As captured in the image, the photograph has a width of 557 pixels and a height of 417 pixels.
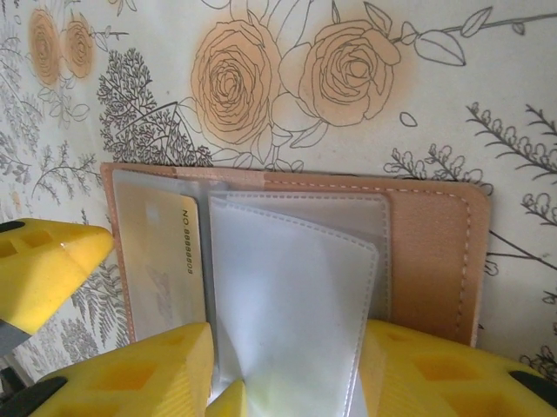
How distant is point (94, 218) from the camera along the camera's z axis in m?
0.192

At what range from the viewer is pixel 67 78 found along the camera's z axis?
178 millimetres

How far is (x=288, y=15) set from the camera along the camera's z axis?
0.308 feet

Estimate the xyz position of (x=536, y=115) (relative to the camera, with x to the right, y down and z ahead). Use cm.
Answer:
(5.0, -1.8, 6.6)

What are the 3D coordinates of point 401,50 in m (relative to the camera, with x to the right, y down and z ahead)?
(0.028, -0.037, 0.078)

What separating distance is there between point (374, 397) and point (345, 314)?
0.98 inches

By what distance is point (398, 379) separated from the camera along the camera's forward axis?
63 millimetres

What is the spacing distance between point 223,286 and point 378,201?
0.067 metres

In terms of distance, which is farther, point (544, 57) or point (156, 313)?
point (156, 313)

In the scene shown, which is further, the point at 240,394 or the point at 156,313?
the point at 156,313

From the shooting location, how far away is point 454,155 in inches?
2.99

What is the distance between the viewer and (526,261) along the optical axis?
0.071 m

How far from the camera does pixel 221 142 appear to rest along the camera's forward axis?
119mm

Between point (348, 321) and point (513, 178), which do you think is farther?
point (348, 321)

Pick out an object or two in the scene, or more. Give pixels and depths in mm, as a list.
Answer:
- loose sleeve leaf [296, 294]: 106 mm

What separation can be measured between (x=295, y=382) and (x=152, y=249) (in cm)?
8.0

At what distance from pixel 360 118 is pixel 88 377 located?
8.3 centimetres

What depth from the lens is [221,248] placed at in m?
0.122
